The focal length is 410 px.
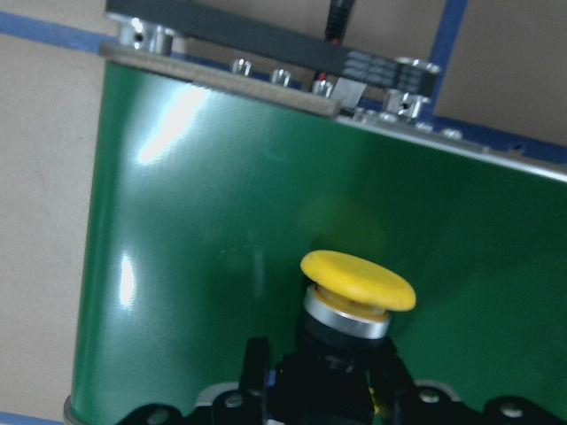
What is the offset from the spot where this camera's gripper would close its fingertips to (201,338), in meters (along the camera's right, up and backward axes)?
(-0.046, 0.008, -0.002)

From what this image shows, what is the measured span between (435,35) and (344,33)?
44 millimetres

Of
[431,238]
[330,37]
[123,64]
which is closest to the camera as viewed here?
[123,64]

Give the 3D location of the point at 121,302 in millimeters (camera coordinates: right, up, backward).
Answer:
(-63, -34, -157)

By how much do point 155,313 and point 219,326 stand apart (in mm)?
25

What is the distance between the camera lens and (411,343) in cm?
16.4

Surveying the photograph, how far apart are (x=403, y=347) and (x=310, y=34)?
0.481ft

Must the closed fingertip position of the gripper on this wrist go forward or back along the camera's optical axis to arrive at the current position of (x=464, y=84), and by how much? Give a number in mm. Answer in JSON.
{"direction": "forward", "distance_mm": 43}

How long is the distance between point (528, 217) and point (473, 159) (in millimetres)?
31

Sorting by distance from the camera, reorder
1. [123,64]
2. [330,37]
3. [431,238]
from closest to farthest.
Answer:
1. [123,64]
2. [431,238]
3. [330,37]

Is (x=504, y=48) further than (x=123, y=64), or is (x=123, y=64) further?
(x=504, y=48)

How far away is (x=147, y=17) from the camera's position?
0.128 meters

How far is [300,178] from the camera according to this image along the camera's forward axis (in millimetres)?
144

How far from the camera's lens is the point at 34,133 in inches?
8.21

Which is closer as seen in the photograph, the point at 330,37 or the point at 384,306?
the point at 384,306

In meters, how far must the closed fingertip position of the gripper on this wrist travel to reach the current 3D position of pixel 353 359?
0.027

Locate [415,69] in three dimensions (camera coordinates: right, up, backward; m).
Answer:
(0.050, 0.056, -0.159)

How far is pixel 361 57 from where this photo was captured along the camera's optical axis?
0.496ft

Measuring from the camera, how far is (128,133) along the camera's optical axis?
0.453 ft

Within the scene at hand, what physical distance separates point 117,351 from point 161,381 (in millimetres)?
22

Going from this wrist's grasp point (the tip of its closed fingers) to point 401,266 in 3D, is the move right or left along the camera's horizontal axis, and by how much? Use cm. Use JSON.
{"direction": "right", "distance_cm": 3.1}

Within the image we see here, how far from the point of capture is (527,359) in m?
0.168

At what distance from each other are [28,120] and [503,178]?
0.716 feet

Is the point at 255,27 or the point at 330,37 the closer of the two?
the point at 255,27

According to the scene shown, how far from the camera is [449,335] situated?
6.43 inches

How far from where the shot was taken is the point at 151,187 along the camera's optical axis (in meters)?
0.144

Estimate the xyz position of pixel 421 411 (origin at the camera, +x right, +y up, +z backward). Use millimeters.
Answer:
(35, -51, -105)
